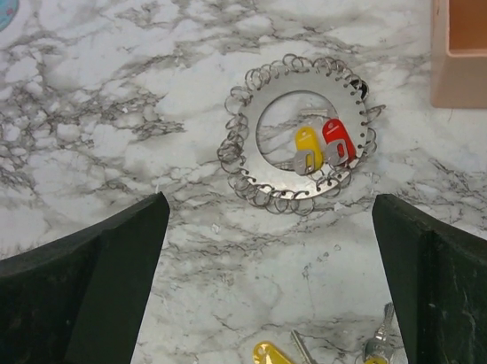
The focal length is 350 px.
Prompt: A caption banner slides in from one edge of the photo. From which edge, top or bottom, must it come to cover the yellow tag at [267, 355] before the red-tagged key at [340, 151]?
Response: bottom

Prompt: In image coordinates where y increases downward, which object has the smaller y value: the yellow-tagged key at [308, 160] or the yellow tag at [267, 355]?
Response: the yellow-tagged key

